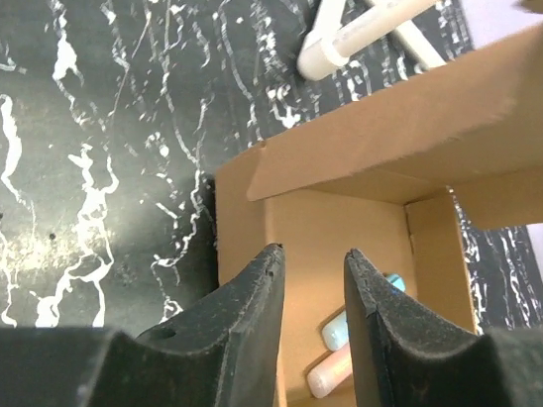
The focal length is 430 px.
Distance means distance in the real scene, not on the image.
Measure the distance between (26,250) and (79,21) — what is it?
16.0 centimetres

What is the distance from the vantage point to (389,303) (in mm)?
90

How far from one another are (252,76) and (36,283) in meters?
0.24

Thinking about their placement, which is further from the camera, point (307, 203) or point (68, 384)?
point (307, 203)

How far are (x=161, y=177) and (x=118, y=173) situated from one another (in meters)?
0.03

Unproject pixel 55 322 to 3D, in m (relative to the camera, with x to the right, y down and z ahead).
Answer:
(-0.120, 0.067, 0.253)

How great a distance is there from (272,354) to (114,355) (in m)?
0.09

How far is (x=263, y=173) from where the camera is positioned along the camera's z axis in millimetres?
266

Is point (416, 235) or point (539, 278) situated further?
point (539, 278)

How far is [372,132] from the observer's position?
0.20 m

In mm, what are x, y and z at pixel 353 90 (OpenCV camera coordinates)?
(96, -131, 488)

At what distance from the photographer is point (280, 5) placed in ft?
1.47

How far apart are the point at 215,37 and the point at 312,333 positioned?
0.881 ft

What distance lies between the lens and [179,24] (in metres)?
0.36

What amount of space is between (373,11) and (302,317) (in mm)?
267

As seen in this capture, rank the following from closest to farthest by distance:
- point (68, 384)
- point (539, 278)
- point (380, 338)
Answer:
1. point (68, 384)
2. point (380, 338)
3. point (539, 278)

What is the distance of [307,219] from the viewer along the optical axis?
38.7 cm

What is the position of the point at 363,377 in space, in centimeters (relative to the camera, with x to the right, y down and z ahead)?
(1.9, 3.6, 8.7)

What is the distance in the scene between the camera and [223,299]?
97mm

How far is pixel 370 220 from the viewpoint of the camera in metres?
0.44

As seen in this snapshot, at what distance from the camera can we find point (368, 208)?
445 mm

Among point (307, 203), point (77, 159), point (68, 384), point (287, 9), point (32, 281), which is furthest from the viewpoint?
point (287, 9)

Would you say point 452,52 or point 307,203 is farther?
point 452,52
